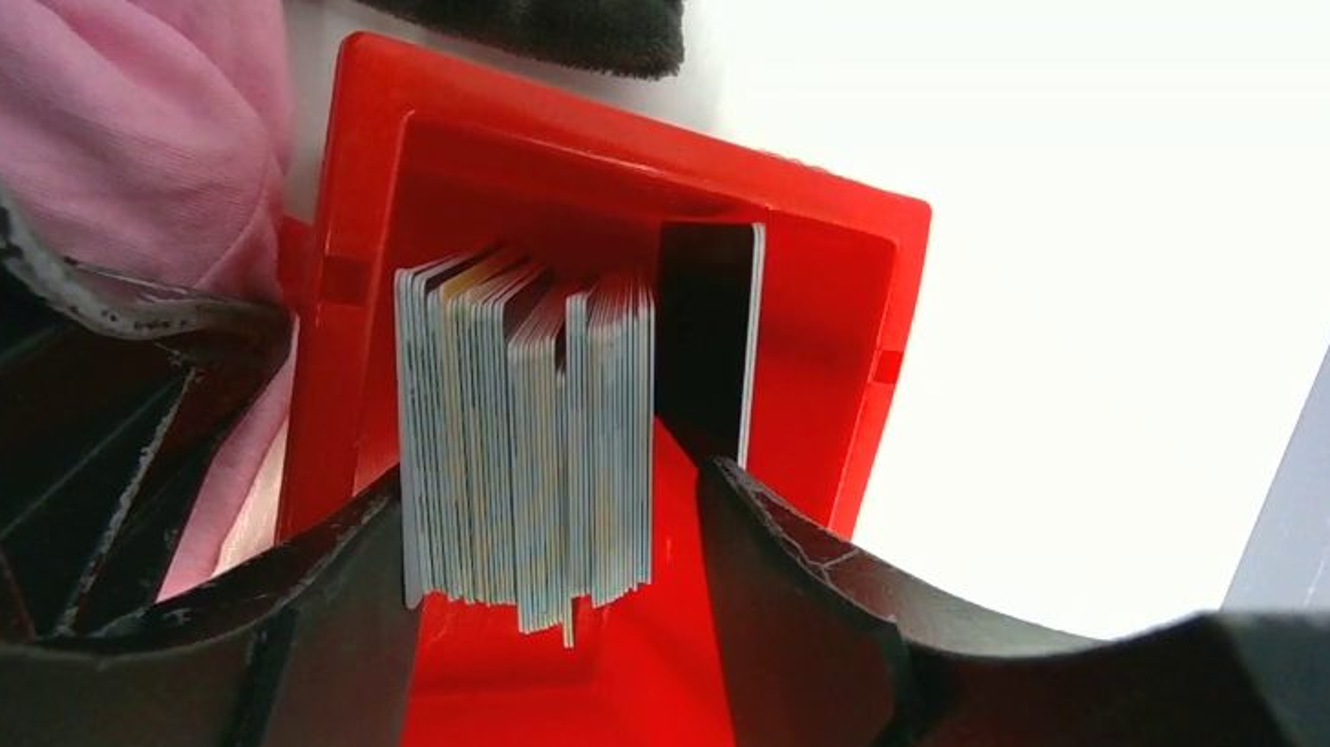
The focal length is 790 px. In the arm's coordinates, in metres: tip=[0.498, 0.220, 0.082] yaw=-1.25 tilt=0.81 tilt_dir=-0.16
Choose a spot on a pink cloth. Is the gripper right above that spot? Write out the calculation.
Pink cloth: pixel (105, 41)
Going straight down, the gripper lands at: (563, 471)
Error right in the picture ≈ -0.069 m
Error up in the picture ≈ 0.074 m
Picture right, in the arm's axes = (cos(yaw), sin(yaw)) = (cos(-1.25), sin(-1.25)) = (0.315, -0.949)
Picture up, in the arm's axes = (-sin(yaw), cos(yaw)) = (0.949, 0.315)
Move = error right × picture right + error up × picture up = -0.069 × (0.315, -0.949) + 0.074 × (0.949, 0.315) = (0.048, 0.089) m
Goal = tip + move = (0.498, 0.220) + (0.048, 0.089) = (0.546, 0.309) m
Distance to move = √(0.048² + 0.089²) = 0.101 m
Lined up (within 0.02 m)? 0.101 ≥ 0.02, so no
